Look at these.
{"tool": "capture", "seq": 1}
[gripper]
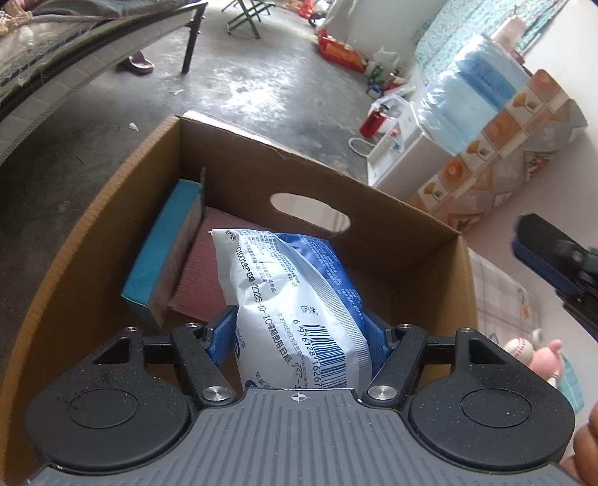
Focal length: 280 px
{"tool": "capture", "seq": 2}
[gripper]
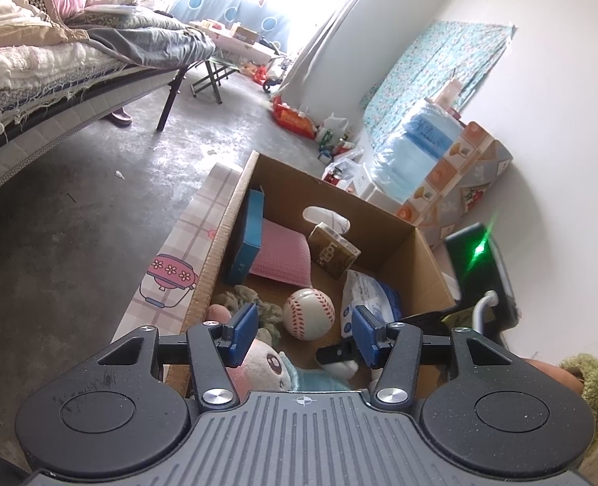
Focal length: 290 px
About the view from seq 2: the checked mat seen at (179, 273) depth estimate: 315 mm.
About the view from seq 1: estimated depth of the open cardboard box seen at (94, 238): 129 mm.
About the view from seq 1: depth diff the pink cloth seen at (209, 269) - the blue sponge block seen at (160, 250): 48 mm.
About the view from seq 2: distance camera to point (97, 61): 404 mm.
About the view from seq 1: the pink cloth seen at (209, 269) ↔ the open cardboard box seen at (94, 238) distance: 106 mm.
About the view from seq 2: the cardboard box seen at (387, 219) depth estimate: 434 mm.
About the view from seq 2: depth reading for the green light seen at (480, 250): 197 mm.
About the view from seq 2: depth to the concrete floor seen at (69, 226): 661 mm.
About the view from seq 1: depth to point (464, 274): 213 mm.
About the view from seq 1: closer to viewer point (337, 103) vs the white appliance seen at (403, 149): The white appliance seen at (403, 149).
